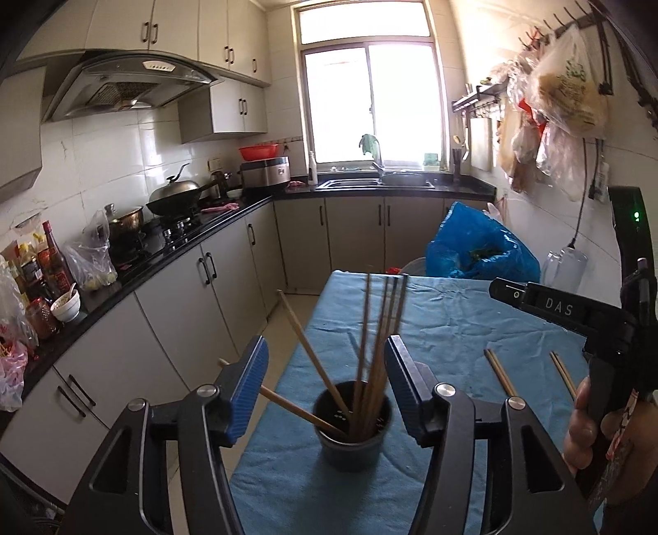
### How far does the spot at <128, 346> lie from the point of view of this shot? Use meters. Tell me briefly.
Around 0.61 metres.

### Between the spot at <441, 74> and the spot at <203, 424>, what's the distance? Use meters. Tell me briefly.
2.25 metres or so.

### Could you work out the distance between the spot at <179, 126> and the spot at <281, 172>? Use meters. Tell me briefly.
Just about 0.81 metres.

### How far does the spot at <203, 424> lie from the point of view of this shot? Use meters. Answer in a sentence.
It's roughly 0.06 metres from the lens.

